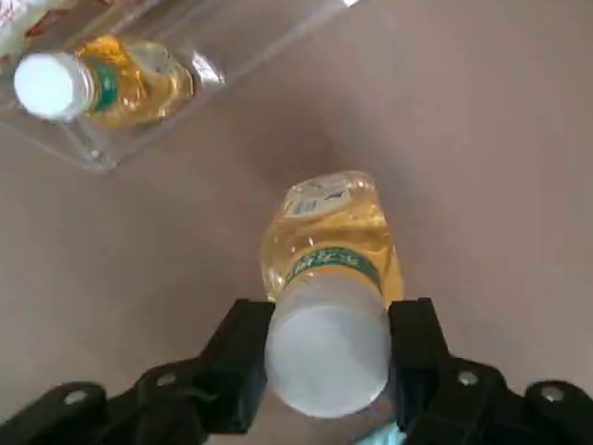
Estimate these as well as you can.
[request] I'm about to grab the bottle @ (124, 84). How wide is it?
[reply] approx. 2.7 inches
